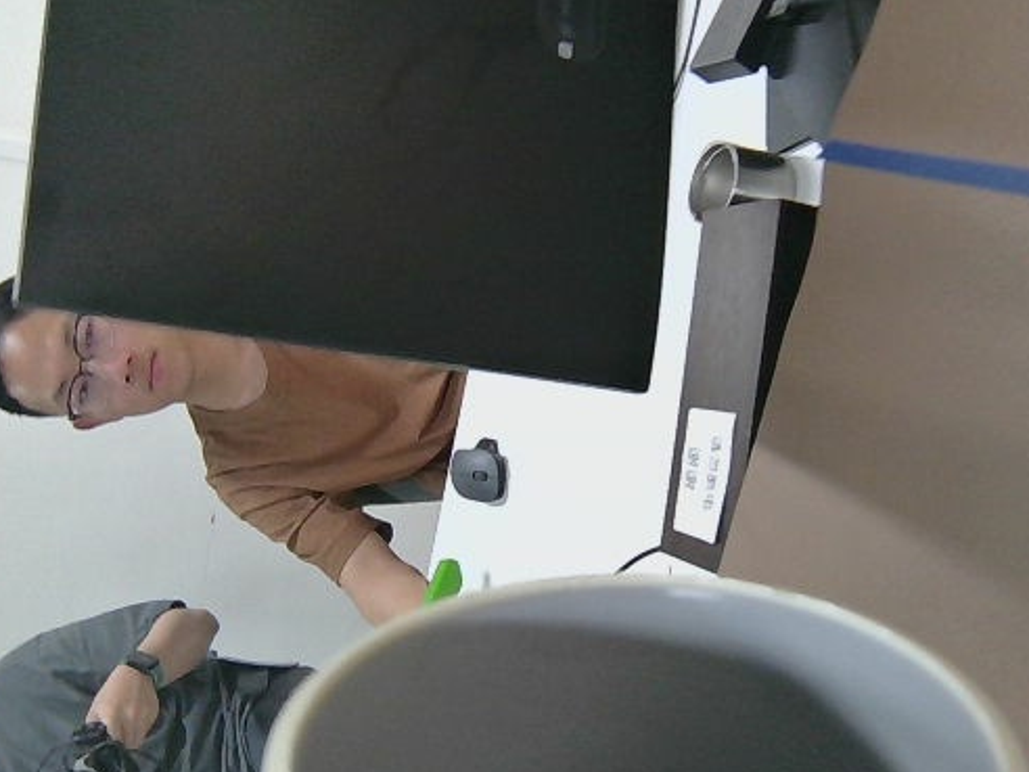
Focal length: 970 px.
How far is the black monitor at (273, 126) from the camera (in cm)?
47.9
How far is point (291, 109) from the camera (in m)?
0.439
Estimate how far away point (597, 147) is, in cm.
52.0
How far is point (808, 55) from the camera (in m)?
0.583
